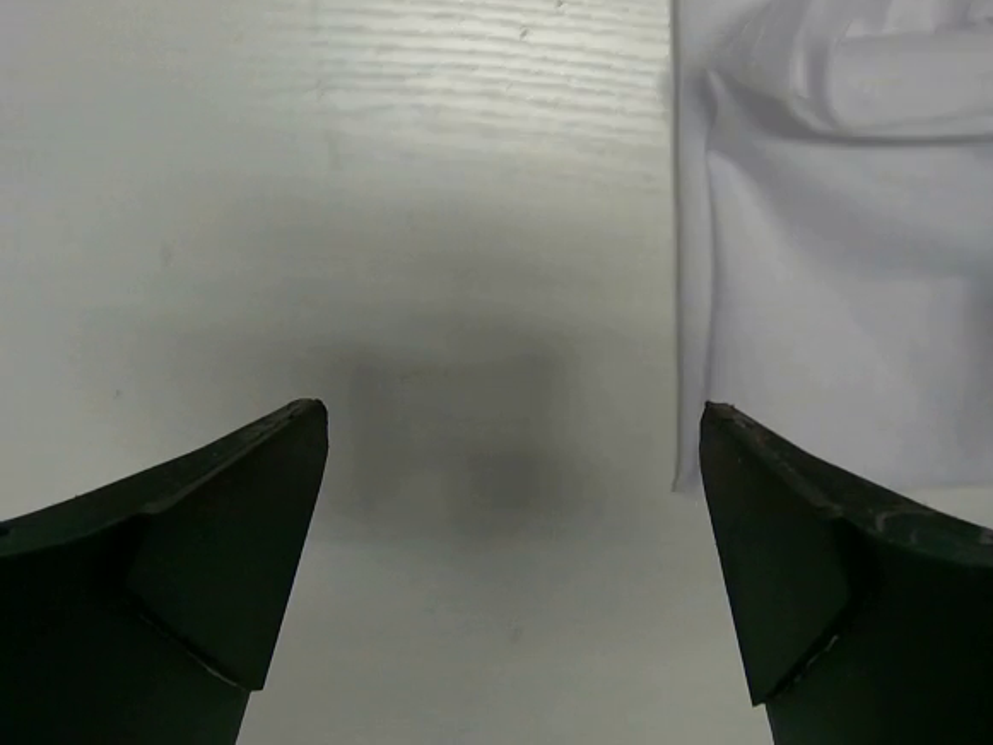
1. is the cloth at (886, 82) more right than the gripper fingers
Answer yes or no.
Yes.
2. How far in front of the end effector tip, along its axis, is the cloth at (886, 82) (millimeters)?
In the gripper's forward direction, the gap from the tips to the cloth at (886, 82) measures 128 mm.
